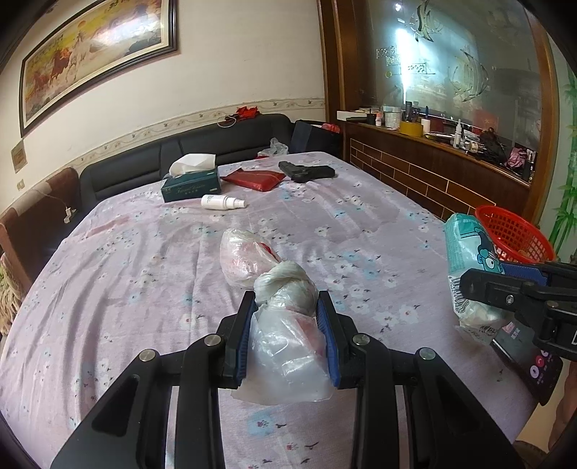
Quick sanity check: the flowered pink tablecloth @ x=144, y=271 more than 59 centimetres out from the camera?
no
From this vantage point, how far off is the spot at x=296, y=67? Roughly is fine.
It's roughly 142 centimetres from the lens.
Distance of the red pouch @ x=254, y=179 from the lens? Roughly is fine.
52 centimetres, roughly.
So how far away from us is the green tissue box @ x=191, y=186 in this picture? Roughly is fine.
Around 47 centimetres.
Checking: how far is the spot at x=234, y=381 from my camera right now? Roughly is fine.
Roughly 6 centimetres from the viewpoint.
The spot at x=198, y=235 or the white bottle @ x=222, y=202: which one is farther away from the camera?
The white bottle @ x=222, y=202 is further.
